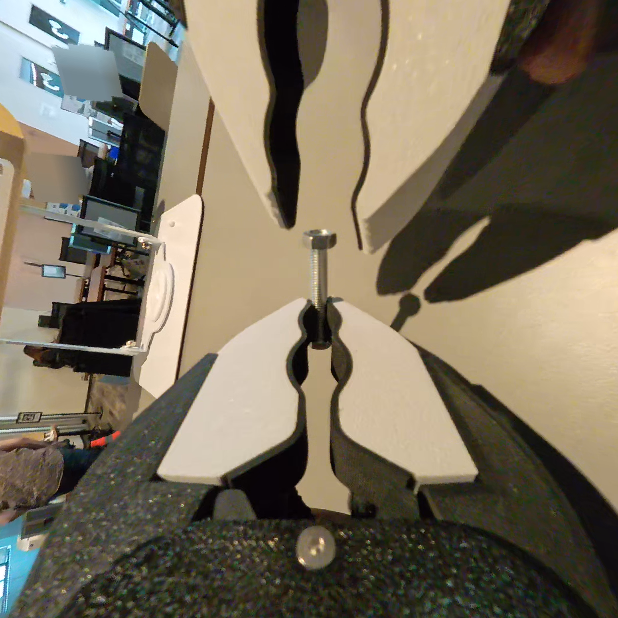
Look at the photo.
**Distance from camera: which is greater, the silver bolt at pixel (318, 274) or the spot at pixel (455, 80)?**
The silver bolt at pixel (318, 274), it's more distant.

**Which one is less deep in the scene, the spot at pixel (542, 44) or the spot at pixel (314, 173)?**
The spot at pixel (542, 44).

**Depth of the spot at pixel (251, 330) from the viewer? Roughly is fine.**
The camera is 4 inches from the spot at pixel (251, 330).

